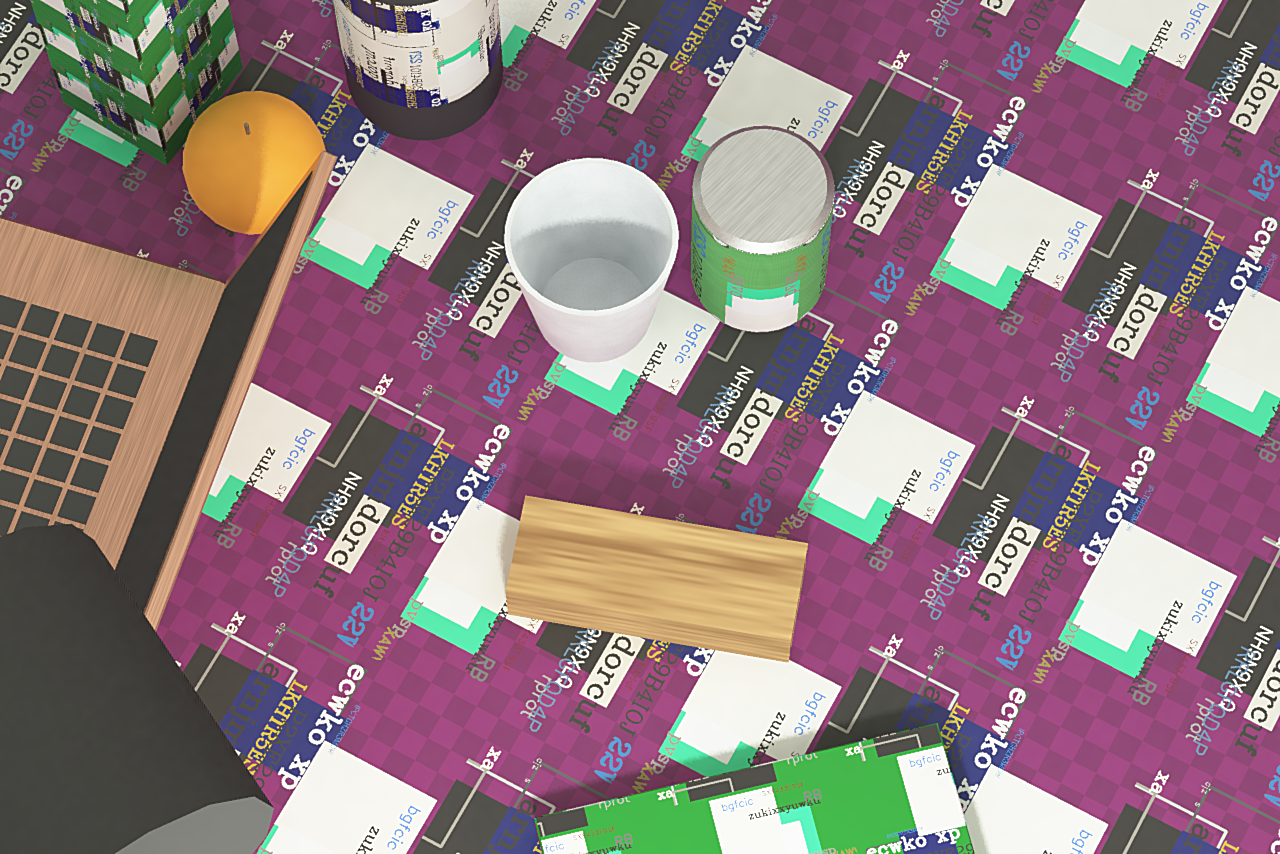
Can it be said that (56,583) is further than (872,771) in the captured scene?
No

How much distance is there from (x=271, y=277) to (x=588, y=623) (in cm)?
27.3

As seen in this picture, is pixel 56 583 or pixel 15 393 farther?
pixel 15 393

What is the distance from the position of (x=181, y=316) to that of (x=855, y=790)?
449mm

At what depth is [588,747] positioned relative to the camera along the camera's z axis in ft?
6.33

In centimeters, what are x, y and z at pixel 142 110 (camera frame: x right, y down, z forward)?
(-26.9, -17.1, 200.2)

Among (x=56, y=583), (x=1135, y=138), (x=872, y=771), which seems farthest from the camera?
(x=1135, y=138)

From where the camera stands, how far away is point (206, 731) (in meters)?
1.25

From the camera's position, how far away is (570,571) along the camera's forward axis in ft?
6.32

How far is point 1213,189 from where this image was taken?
2048 millimetres

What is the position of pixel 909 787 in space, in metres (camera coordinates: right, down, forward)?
(0.138, 0.184, 1.895)

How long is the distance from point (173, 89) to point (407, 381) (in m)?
0.20

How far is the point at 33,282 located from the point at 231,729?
0.28m

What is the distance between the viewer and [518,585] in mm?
1924

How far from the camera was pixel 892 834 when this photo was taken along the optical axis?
6.187ft

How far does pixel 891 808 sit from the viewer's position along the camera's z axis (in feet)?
6.20

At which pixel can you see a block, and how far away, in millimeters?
(656,578), 1925 millimeters

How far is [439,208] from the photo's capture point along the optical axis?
204.5 cm
